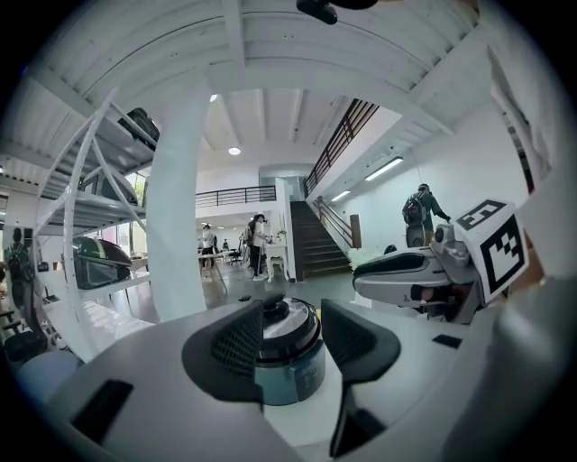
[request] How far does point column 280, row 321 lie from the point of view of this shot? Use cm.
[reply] around 28.5cm
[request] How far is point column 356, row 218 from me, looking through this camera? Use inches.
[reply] around 112.9in
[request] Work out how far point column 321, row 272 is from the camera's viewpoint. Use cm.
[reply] around 292.4cm
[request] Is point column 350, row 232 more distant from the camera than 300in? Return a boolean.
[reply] false
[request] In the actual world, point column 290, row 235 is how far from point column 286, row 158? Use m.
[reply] around 5.573m
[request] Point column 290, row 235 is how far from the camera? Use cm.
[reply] around 270.1cm
